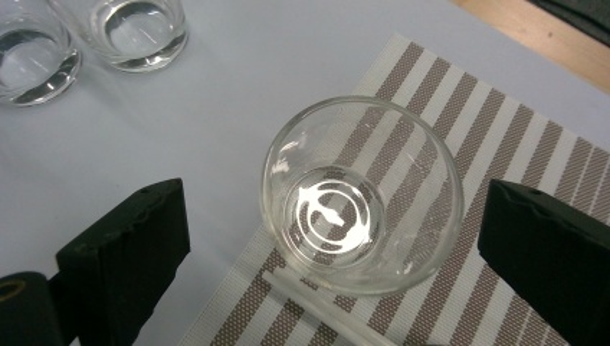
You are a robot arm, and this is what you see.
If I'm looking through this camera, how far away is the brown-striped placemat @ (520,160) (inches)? 8.4 in.
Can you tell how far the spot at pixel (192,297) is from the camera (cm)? 17.6 cm.
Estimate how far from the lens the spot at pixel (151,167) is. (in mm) 196 mm.
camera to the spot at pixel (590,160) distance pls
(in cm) 21.6 cm.
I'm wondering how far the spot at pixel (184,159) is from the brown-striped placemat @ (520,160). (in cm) 22.4 cm.
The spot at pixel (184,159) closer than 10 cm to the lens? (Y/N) N.
